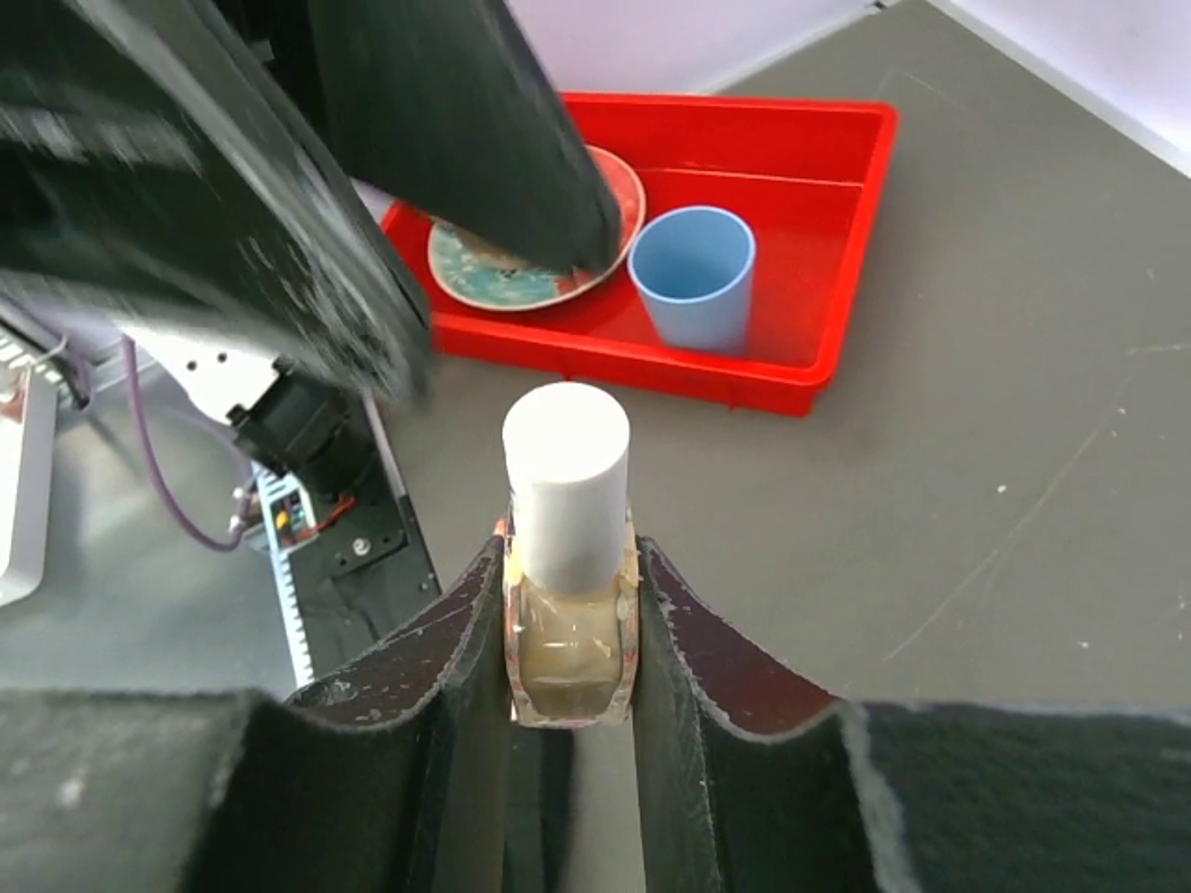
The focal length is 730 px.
Please work out how wide the cup at pixel column 693, row 261 is. In metres, please. Reply in plain English.
=> Side to side, the width of the cup at pixel column 693, row 261 is about 0.088 m.
The small polish bottle at pixel column 572, row 581 or the plate at pixel column 477, row 283: which one is nearer the camera? Reply in plain English.
=> Looking at the small polish bottle at pixel column 572, row 581 and the plate at pixel column 477, row 283, what sits nearer the lens is the small polish bottle.
The tray at pixel column 801, row 166 and the cup at pixel column 693, row 261: distance? In metres, please. Reply in plain English.
=> The segment joining the tray at pixel column 801, row 166 and the cup at pixel column 693, row 261 has a length of 0.209 m.
Which of the two, the tray at pixel column 801, row 166 or the cup at pixel column 693, row 261, is further from the camera? Reply in plain English.
=> Of the tray at pixel column 801, row 166 and the cup at pixel column 693, row 261, the one sitting further away is the tray.
